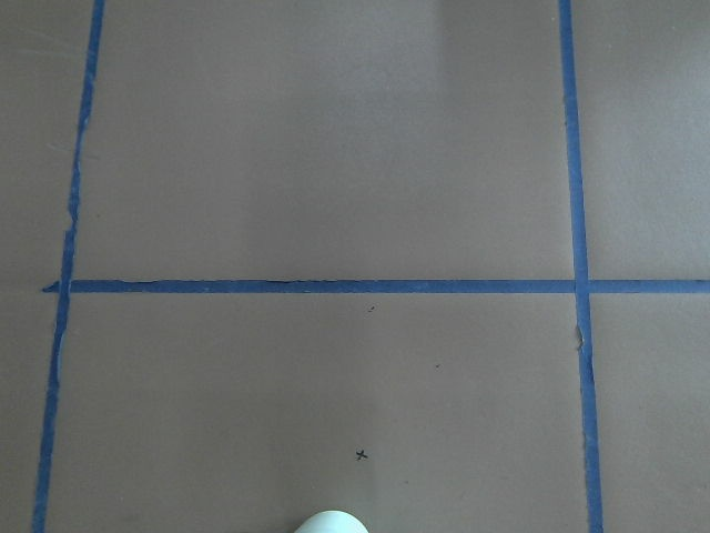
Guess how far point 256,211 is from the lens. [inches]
16.0 in
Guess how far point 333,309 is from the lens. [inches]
15.4 in
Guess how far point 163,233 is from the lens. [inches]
16.0 in
